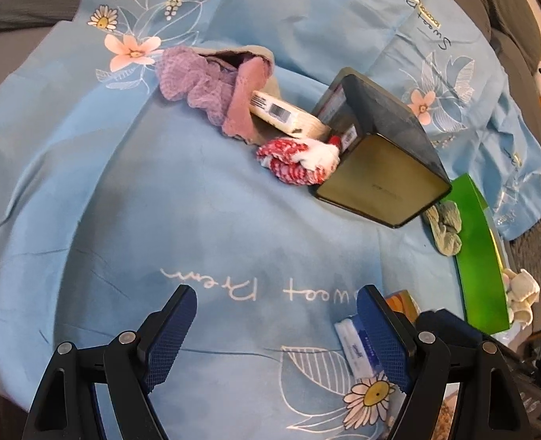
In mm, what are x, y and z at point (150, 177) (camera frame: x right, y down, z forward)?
(-91, -32, 166)

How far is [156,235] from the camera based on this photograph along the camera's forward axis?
150 millimetres

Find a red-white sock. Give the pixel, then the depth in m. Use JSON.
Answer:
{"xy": [298, 157], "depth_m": 0.179}

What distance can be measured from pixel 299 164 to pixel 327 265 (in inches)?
3.40

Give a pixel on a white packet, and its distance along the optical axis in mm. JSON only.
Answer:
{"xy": [284, 113], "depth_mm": 195}

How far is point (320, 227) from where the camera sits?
214 mm

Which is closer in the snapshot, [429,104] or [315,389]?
[315,389]

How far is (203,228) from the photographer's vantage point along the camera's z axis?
0.168 m

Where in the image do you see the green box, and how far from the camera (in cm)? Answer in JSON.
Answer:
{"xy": [479, 252], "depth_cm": 26.3}

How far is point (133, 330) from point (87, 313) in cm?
3.1

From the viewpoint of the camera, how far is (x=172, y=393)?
108 mm

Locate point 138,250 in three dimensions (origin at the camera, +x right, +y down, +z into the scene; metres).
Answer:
(-0.085, 0.020, 0.140)

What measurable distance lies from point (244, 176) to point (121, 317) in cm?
14.5

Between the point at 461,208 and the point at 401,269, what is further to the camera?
the point at 461,208

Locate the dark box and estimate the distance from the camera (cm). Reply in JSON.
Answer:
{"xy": [379, 157], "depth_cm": 18.0}

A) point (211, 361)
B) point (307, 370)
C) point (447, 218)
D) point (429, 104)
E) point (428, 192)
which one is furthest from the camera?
point (429, 104)

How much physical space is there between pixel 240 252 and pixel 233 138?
112 millimetres

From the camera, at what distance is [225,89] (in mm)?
198

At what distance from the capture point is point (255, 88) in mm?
216

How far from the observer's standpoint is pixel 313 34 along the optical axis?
291 mm

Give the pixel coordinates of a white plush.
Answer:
(521, 293)

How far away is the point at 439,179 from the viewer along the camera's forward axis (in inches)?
7.39
